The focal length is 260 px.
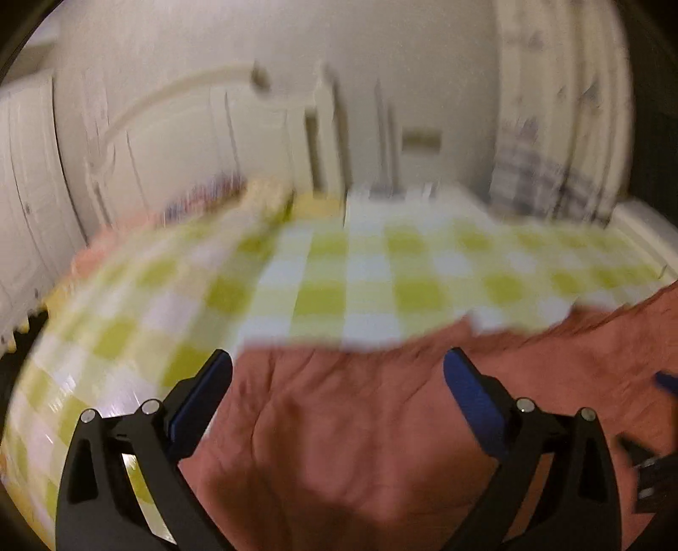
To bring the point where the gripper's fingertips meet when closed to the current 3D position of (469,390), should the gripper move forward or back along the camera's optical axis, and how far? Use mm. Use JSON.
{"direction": "back", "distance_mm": 42}

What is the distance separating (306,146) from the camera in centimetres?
99.0

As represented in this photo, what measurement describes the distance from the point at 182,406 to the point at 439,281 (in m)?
0.310

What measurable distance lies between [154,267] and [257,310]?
0.573 ft

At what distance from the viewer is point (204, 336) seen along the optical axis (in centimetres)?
25.5

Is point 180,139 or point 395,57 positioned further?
point 180,139

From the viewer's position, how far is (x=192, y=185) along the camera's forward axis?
1103mm

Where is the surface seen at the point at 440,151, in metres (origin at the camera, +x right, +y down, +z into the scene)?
(0.451, -0.561, 1.004)

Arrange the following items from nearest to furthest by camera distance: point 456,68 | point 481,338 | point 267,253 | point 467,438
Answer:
point 467,438 → point 481,338 → point 267,253 → point 456,68

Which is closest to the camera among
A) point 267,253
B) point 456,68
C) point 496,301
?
point 496,301

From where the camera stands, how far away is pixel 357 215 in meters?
0.902

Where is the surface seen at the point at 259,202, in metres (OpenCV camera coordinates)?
(-0.289, -0.276, 0.900)

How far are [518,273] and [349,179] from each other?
36.49 inches

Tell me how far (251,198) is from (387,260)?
722 mm

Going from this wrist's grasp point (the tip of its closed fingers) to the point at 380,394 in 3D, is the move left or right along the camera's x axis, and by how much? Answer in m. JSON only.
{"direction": "right", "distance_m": 0.031}

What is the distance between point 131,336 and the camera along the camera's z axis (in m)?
0.220

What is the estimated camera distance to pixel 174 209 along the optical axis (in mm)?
845

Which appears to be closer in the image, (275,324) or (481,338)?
(481,338)

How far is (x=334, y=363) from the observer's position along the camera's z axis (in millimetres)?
198

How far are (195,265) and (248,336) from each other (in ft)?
0.444

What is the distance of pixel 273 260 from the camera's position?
1.307 ft

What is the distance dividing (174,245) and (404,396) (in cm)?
38.5

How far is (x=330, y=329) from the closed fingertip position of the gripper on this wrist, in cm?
14.4

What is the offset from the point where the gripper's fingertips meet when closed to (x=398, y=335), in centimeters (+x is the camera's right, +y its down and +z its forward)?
(6.1, 2.3, 12.5)

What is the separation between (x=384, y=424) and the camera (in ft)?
0.515

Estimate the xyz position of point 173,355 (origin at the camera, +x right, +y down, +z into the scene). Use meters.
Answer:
(-0.167, 0.078, 0.219)

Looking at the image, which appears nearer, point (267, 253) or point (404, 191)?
point (267, 253)
